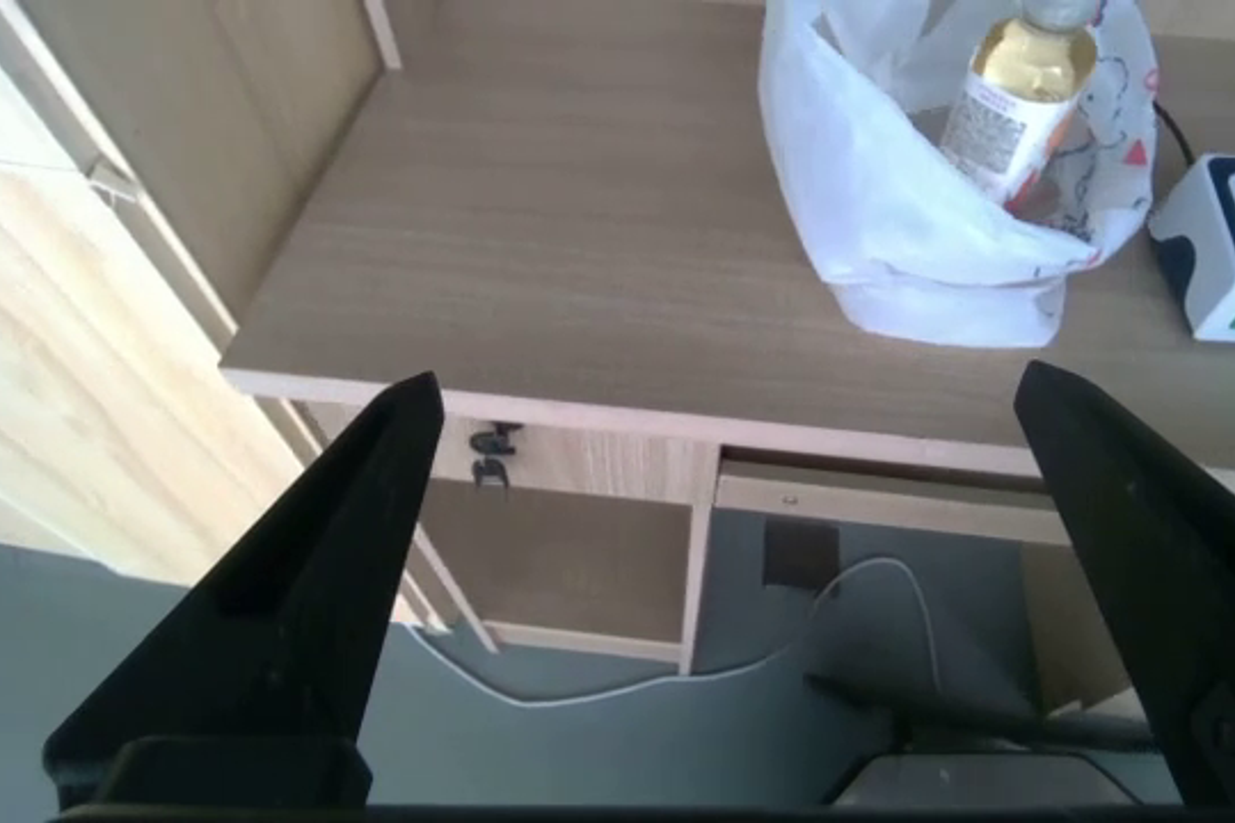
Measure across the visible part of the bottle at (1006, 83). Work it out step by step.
Physical size ~ 6.3 cm
Edges: (971, 68), (1072, 111)
Size in pixels = sqrt((1072 - 971)**2 + (111 - 68)**2) = 110 px
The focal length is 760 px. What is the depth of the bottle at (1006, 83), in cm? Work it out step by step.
Distance from the camera = focal length * physical size / size in pixels = 760 * 6.3 / 110 = 43.5 cm
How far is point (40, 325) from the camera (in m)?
0.543
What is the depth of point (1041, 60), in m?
0.419
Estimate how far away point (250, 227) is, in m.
0.529
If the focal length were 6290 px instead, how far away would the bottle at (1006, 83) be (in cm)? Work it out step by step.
Distance from the camera = focal length * physical size / size in pixels = 6290 * 6.3 / 110 = 360.2 cm
